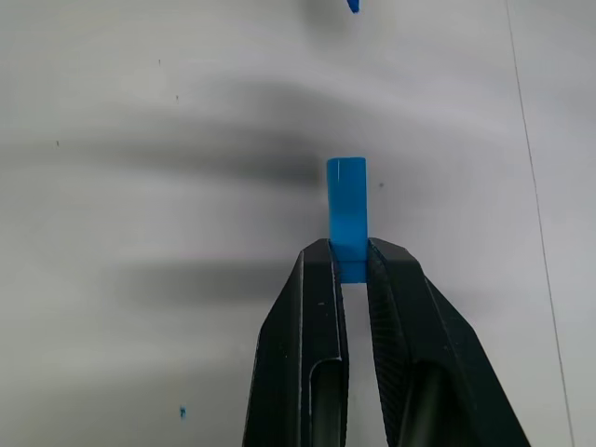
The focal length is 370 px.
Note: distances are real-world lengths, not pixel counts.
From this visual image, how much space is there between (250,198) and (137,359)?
6.8 centimetres

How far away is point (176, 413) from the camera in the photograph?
11.0cm

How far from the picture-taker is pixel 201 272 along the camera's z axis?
128mm

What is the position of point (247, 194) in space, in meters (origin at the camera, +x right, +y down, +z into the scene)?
(-0.018, -0.011, 0.143)

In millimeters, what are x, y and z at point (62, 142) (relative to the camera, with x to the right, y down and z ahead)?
(-75, -26, 118)

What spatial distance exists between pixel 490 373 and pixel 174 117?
0.126 metres

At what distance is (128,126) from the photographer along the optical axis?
0.422ft

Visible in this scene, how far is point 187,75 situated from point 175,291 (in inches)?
3.26

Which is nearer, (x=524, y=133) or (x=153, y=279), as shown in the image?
(x=153, y=279)

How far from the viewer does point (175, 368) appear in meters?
0.115

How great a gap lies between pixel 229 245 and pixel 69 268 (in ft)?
0.168

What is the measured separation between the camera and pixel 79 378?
106 mm

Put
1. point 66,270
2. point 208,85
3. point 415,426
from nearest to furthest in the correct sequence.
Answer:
point 415,426
point 66,270
point 208,85

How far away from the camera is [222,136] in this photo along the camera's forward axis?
0.471 feet

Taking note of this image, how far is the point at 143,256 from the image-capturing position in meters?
0.122

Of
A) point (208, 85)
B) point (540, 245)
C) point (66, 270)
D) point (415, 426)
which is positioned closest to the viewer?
point (415, 426)

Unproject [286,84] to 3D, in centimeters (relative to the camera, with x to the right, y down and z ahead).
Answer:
(-0.3, -6.1, 16.2)

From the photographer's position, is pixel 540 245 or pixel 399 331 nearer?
pixel 399 331

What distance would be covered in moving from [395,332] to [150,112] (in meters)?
0.115

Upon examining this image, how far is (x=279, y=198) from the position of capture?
14.8 cm

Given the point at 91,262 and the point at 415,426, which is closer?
the point at 415,426

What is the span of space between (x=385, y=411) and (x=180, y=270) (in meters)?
0.080

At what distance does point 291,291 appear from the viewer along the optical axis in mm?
75
